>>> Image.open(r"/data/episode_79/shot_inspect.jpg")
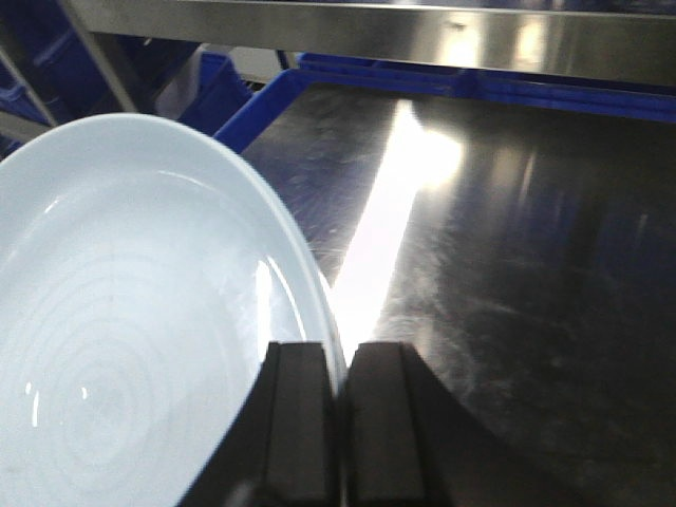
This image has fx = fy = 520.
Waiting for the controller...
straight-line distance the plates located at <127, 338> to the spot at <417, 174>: 38.3 centimetres
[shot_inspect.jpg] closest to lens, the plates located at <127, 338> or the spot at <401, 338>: The plates located at <127, 338>
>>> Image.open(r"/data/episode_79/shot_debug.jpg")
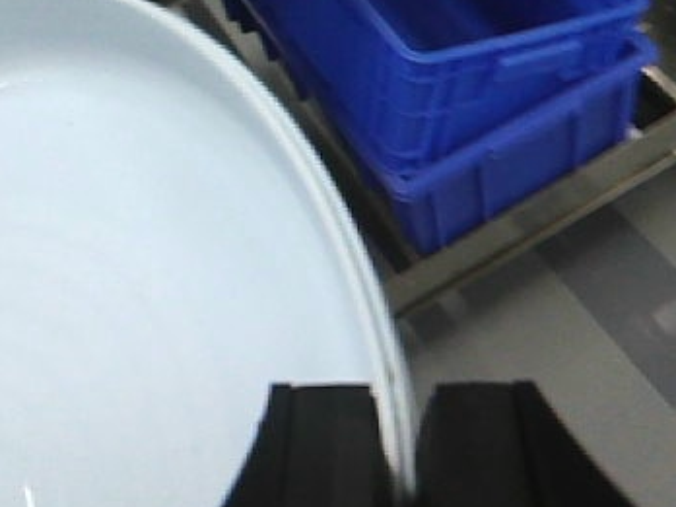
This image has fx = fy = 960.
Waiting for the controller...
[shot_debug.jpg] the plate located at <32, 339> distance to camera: 19.0 centimetres
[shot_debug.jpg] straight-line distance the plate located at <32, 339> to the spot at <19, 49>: 6.0 centimetres
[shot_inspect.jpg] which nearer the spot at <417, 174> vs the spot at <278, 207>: The spot at <278, 207>
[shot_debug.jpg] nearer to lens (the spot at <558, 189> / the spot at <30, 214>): The spot at <30, 214>
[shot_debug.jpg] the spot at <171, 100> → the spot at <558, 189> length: 112.7 centimetres
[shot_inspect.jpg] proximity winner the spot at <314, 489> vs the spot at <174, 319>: The spot at <314, 489>
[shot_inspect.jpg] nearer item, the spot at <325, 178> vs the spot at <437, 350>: The spot at <437, 350>
